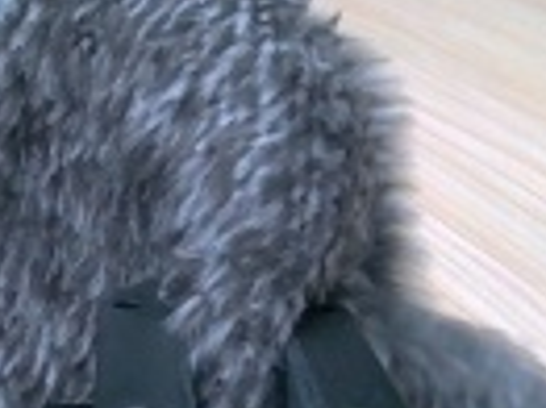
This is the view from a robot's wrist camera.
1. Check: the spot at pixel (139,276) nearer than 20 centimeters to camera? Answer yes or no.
yes
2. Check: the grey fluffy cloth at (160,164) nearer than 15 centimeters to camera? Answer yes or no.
yes
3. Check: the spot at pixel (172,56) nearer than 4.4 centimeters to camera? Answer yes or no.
no
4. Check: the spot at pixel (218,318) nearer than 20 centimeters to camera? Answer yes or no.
yes
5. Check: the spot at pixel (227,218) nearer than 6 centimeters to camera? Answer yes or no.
no
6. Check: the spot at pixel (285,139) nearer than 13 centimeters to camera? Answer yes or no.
yes
